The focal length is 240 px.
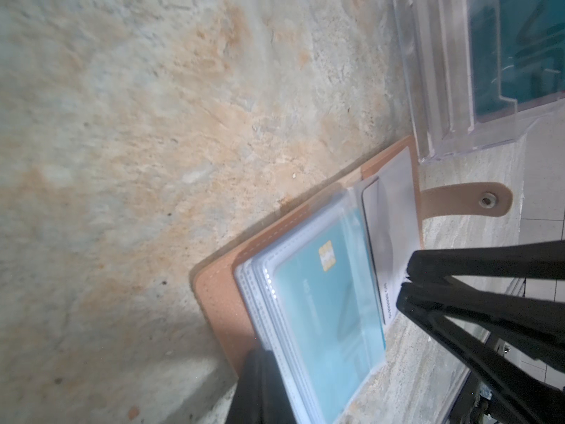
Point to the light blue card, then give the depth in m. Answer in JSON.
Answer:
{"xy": [326, 315], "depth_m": 0.114}

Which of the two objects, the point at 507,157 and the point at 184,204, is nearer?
the point at 184,204

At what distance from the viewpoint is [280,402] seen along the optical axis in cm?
6.4

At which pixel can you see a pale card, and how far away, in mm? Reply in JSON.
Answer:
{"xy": [391, 212], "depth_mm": 154}

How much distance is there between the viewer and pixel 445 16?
172mm

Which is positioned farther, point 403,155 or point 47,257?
point 403,155

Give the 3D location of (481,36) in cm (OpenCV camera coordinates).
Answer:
(12.2, -10.1, 16.5)

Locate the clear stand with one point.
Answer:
(443,92)

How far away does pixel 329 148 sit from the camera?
0.379 feet

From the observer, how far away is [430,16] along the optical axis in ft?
0.543

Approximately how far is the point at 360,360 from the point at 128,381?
0.124m

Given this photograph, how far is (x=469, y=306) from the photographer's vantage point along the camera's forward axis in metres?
0.115

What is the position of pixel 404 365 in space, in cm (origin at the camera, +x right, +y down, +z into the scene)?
(9.5, 11.4, 19.2)

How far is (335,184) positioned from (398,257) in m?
0.080

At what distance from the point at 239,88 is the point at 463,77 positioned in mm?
169

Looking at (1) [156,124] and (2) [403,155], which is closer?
(1) [156,124]

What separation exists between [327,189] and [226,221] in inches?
2.13

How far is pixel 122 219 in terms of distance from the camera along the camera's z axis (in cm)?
6.1

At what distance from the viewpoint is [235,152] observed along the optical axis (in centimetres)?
8.3

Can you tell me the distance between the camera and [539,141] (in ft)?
1.565
